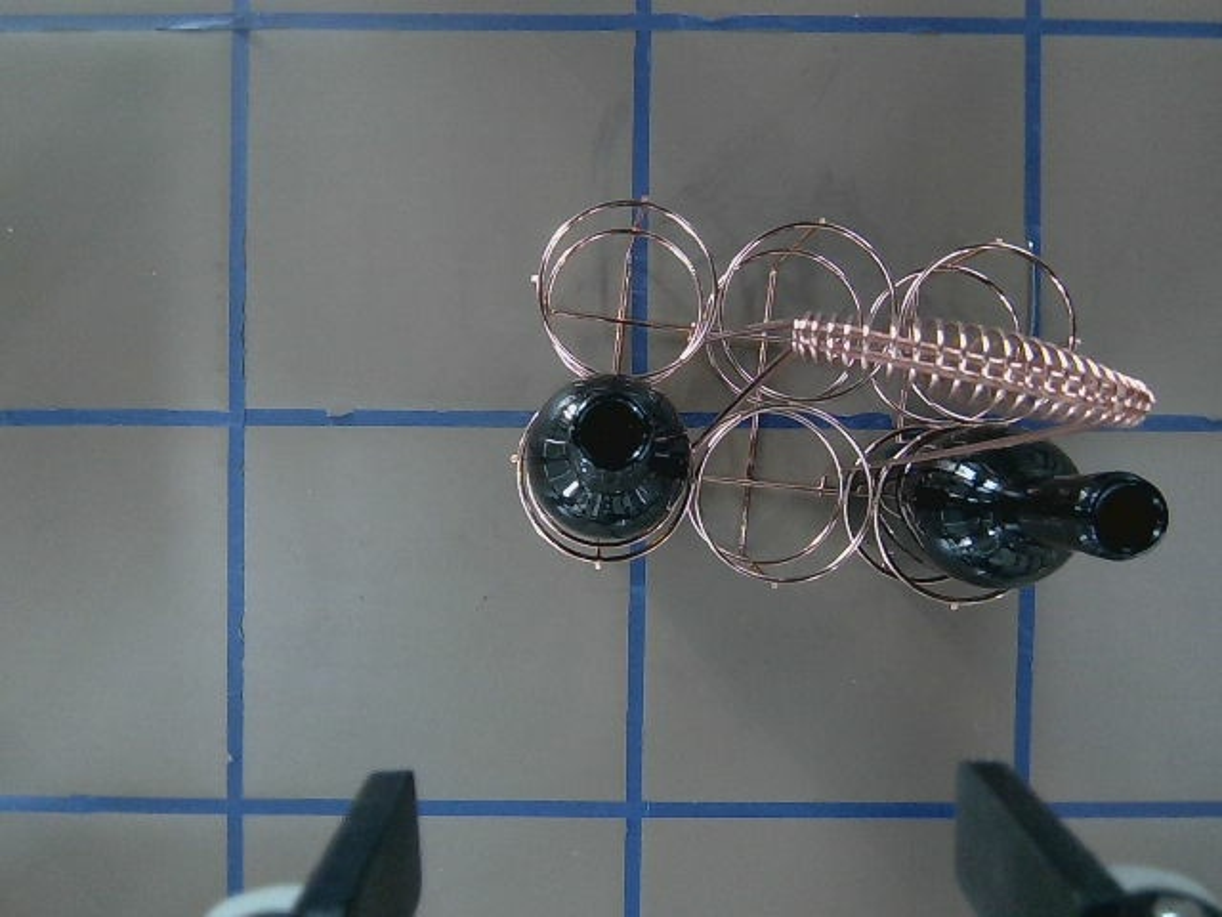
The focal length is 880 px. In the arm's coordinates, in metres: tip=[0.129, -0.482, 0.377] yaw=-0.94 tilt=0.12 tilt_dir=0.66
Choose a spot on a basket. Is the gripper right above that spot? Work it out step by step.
Basket: pixel (974, 362)
Spot straight below the gripper: (641, 572)
Error right in the picture ~ 0.077 m
Error up in the picture ~ 0.083 m
Picture right, in the arm's axes = (cos(yaw), sin(yaw)) = (cos(-0.94), sin(-0.94)) = (0.590, -0.808)
Picture up, in the arm's axes = (-sin(yaw), cos(yaw)) = (0.808, 0.590)
Move = error right * picture right + error up * picture up = 0.077 * (0.590, -0.808) + 0.083 * (0.808, 0.590) = (0.112, -0.013) m
Goal = tip + move = (0.129, -0.482) + (0.112, -0.013) = (0.241, -0.495) m
Distance to move = sqrt(0.112**2 + (-0.013)**2) = 0.113 m
Lined up (within 0.02 m)? 0.113 >= 0.02, so no
